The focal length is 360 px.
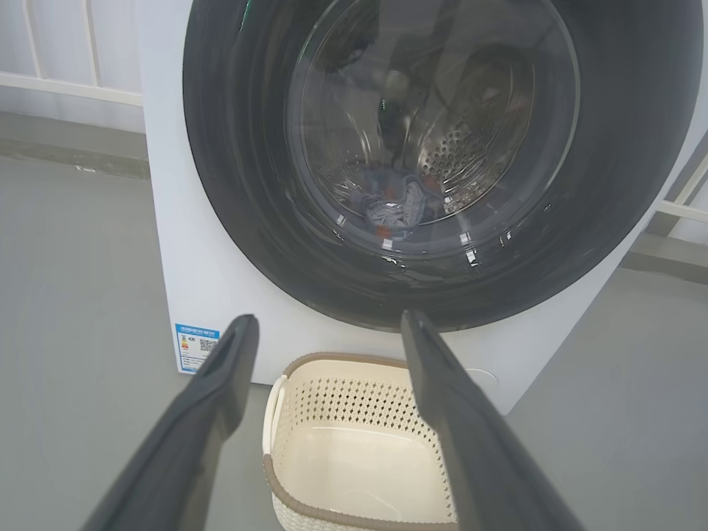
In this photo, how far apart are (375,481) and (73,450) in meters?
0.398

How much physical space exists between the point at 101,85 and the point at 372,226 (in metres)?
1.060

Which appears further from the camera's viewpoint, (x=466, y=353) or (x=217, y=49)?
(x=466, y=353)

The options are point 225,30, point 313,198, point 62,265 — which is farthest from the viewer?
point 62,265

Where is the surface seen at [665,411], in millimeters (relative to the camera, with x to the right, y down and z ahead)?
(617, 291, 720)

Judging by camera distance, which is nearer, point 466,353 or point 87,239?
point 466,353

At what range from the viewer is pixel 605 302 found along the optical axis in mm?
1022

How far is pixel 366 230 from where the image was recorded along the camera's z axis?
0.448 m

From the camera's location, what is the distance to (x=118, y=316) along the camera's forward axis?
2.056 feet

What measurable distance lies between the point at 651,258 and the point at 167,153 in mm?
1474

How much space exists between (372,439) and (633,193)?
1.522 ft

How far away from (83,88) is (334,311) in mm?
1117

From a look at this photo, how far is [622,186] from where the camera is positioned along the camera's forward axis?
0.354 m

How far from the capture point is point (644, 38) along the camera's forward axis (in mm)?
288

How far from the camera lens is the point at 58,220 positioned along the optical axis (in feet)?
2.668

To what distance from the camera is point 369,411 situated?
22.06 inches

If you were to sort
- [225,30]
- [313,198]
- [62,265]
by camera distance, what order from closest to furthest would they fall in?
[225,30], [313,198], [62,265]

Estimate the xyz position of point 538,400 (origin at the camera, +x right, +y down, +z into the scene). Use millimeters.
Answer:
(338, 249, 677)

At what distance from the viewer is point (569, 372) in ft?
2.492

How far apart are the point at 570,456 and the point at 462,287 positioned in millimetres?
400

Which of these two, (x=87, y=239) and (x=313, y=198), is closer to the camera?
(x=313, y=198)

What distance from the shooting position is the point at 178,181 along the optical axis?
0.381 metres

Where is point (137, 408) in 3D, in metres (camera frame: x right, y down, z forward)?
(-0.307, 0.204, 0.500)
